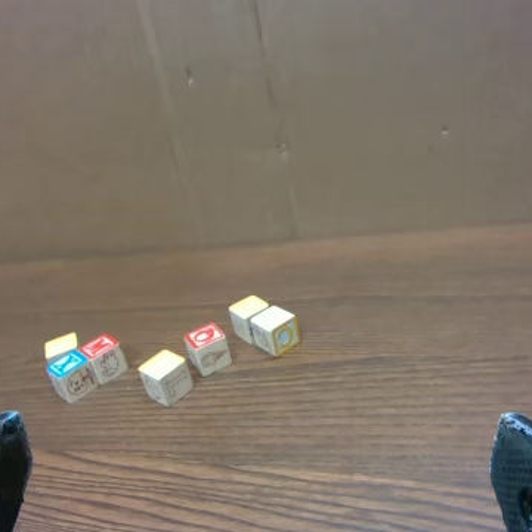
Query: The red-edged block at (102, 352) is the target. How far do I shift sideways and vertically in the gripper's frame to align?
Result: 14.3 cm to the left, 18.4 cm down.
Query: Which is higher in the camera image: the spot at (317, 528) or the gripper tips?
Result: The gripper tips.
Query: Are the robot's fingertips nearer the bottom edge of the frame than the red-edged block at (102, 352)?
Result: Yes.
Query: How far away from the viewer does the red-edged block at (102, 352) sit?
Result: Roughly 43.7 cm.
